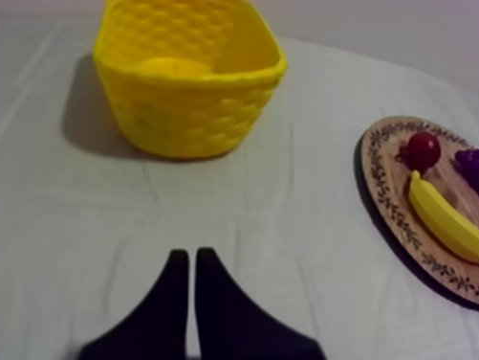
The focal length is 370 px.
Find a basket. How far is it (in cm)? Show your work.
Pixel: (187, 104)
Opposite edges: (99, 79), (281, 79)
Span in the image = 281 - 99 = 182 px
True span ≈ 17.2 cm
Distance = focal length * true span / span in the image = 370 * 17.2 / 182 = 35.0 cm
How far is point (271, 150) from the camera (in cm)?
43.0
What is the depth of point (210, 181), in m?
0.387
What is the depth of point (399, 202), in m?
0.382
